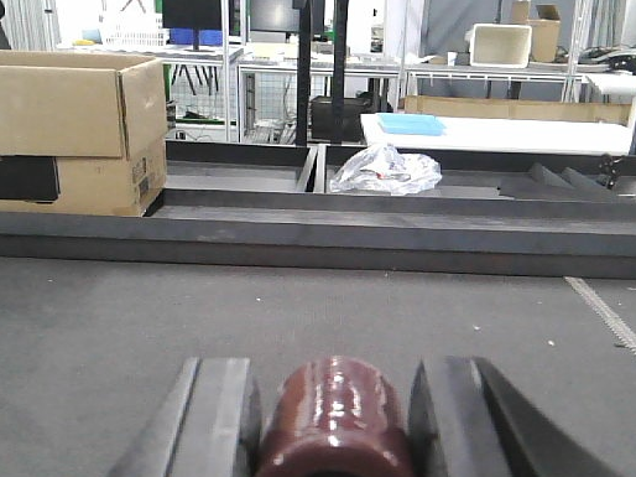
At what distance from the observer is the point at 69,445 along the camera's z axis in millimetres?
577

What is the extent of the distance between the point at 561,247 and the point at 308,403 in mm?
898

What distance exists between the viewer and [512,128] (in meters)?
2.130

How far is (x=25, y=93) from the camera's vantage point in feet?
2.932

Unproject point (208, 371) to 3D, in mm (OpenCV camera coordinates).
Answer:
(-18, 22, 103)

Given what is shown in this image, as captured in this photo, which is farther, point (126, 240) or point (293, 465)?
point (126, 240)

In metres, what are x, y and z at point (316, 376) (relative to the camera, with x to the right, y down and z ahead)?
(0.000, 0.025, 0.110)

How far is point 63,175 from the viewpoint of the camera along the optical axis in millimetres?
943

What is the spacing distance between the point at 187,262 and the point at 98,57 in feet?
1.369

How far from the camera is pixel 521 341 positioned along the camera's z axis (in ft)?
2.518

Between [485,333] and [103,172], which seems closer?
[485,333]

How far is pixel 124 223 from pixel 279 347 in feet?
1.132

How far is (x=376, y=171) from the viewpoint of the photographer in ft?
5.103

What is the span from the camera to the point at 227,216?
42.22 inches

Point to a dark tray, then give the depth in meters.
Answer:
(236, 172), 1.691 meters

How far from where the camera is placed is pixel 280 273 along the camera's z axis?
92.6 centimetres

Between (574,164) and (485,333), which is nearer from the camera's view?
(485,333)

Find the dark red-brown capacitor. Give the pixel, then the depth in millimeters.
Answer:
[337, 440], 89 millimeters

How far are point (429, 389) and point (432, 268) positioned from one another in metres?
0.854

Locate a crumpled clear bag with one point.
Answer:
(384, 169)
